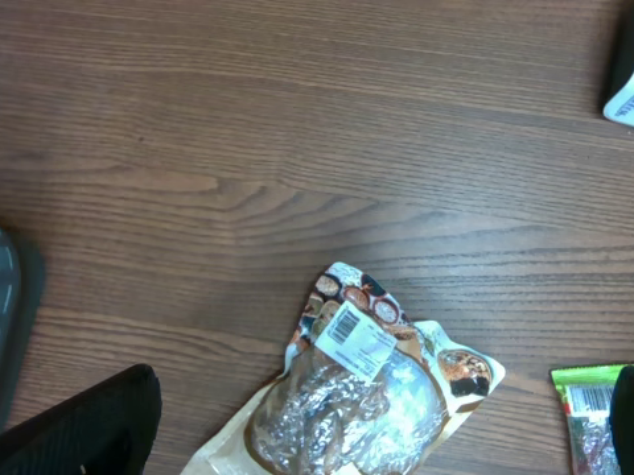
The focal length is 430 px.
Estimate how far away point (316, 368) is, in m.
0.30
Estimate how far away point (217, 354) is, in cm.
33.9
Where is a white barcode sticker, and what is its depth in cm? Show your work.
Location: (353, 341)
Endpoints: (330, 322), (385, 361)
Apparent span = sqrt((385 - 330)**2 + (361 - 322)**2) = 67 px
Real span ~ 4.8 cm
Depth = focal length * real span / apparent span = 430 * 4.8 / 67 = 30.8 cm
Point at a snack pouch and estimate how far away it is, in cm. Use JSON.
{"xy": [379, 388], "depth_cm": 30.1}
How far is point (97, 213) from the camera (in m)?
0.35
